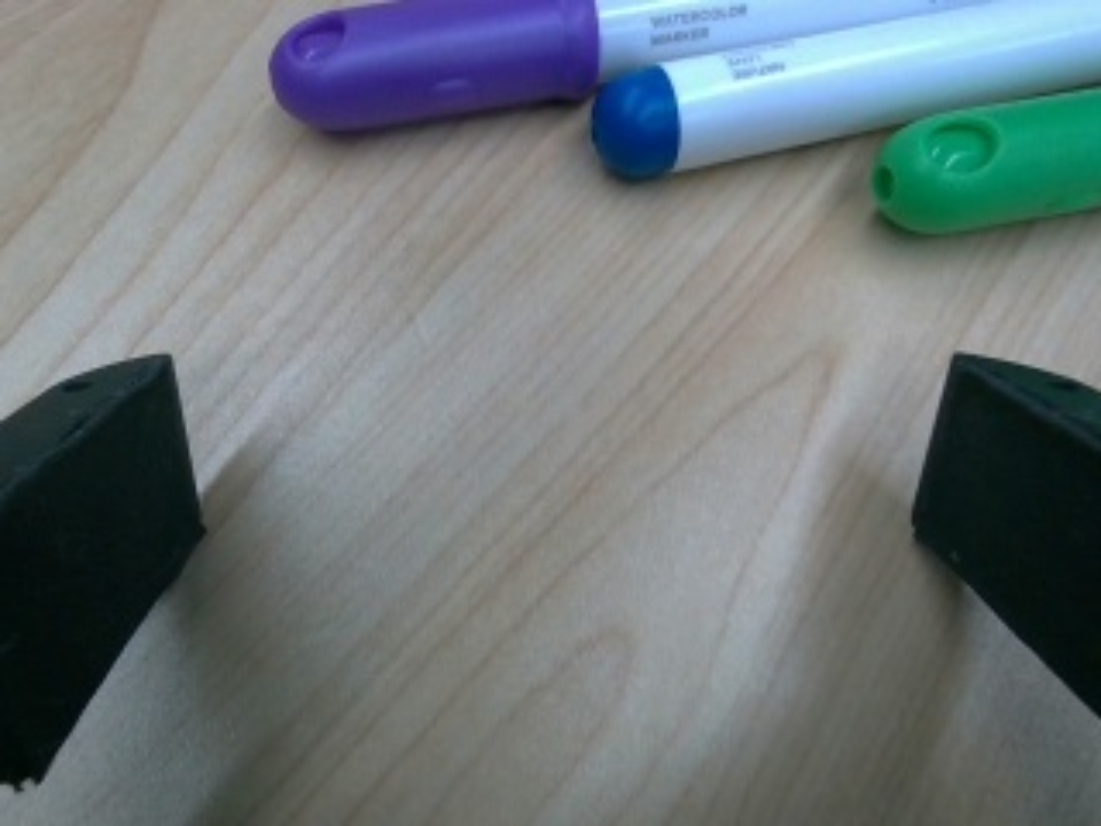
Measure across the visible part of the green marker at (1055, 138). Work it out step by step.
Physical span ~ 1.5 cm
Opposite edges: (1048, 98), (1069, 210)
Apparent span = sqrt((1069 - 1048)**2 + (210 - 98)**2) = 114 px
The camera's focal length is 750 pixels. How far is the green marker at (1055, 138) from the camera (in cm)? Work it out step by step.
Depth = focal length * physical span / apparent span = 750 * 1.5 / 114 = 9.9 cm
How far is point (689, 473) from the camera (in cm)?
9.8
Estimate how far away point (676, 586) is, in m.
0.092
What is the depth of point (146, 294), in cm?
10.7
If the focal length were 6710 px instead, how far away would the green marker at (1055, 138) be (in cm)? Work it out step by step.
Depth = focal length * physical span / apparent span = 6710 * 1.5 / 114 = 88.3 cm
